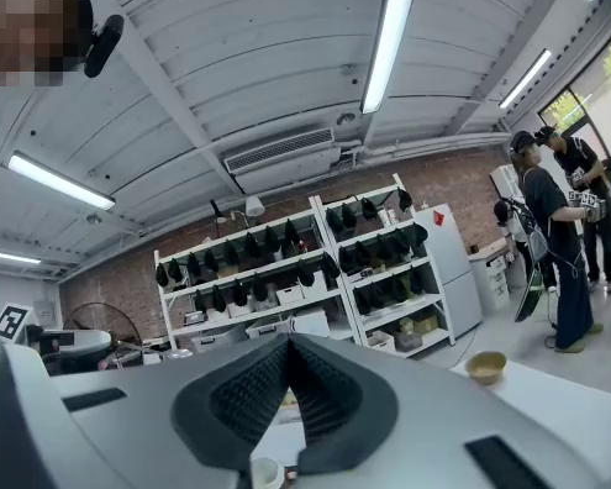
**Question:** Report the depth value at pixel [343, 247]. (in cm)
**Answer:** Pixel [343, 247] sits about 198.5 cm away.

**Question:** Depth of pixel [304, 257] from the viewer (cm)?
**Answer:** Approximately 197.8 cm.

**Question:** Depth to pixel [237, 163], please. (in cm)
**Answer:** It's roughly 213.1 cm from the lens.

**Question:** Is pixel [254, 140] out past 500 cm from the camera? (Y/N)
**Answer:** N.

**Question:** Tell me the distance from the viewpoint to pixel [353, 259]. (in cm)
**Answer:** I'd estimate 194.8 cm.

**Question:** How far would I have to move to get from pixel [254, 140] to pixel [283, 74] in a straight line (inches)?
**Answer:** Around 36.6 in.

